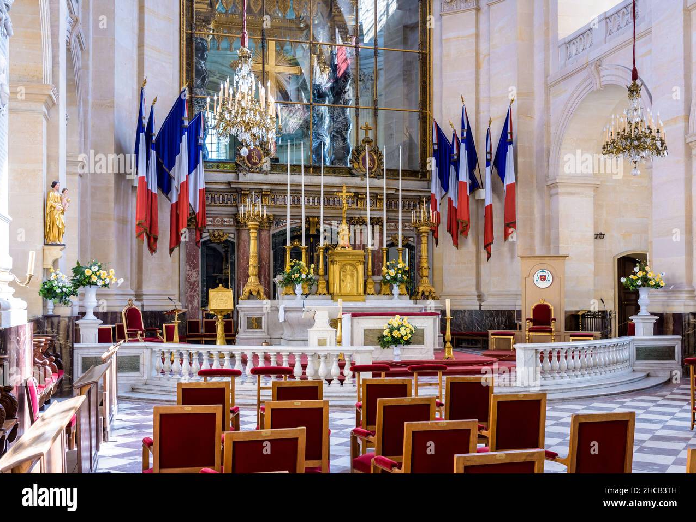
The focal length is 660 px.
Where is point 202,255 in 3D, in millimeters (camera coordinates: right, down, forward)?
(-3822, -151, 17305)

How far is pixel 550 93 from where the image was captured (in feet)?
54.3

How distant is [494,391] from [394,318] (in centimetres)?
210

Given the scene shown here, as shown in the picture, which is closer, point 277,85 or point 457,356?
point 457,356

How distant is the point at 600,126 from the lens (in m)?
16.1

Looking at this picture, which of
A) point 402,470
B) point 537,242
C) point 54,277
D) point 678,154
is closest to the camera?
point 402,470

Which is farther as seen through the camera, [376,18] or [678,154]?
[376,18]

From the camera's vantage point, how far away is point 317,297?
1405cm

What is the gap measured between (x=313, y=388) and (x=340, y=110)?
14.4 m

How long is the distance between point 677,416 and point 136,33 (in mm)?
14147

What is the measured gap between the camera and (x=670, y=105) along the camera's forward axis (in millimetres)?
12651

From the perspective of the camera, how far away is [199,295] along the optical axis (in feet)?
55.4

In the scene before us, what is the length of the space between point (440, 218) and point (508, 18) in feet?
18.0

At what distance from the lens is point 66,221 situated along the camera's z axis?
12363 millimetres

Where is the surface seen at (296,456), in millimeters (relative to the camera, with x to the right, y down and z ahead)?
(-270, 1015, 3419)

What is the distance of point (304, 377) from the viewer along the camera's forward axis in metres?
9.26

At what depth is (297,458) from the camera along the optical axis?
3407mm

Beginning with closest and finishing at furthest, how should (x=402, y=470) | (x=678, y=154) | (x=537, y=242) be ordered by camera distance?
(x=402, y=470)
(x=678, y=154)
(x=537, y=242)

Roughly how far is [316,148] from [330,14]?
406cm

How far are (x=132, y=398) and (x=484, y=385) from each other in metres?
5.57

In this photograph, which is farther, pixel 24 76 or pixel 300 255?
pixel 300 255

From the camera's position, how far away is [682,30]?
483 inches
